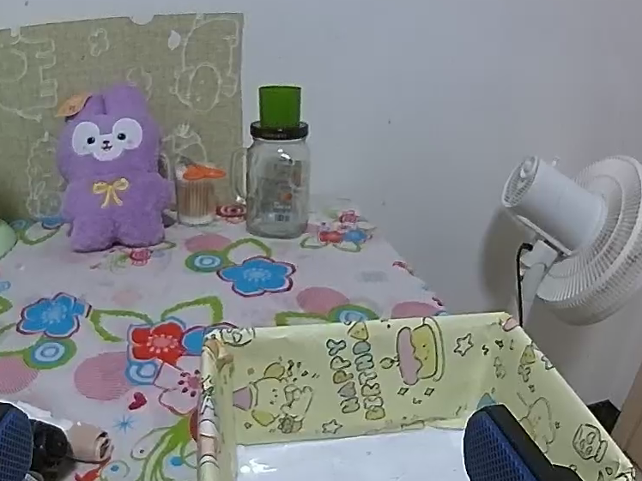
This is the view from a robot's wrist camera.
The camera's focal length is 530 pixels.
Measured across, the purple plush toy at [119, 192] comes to 12.6cm.
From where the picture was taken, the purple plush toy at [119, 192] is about 63.0cm away.
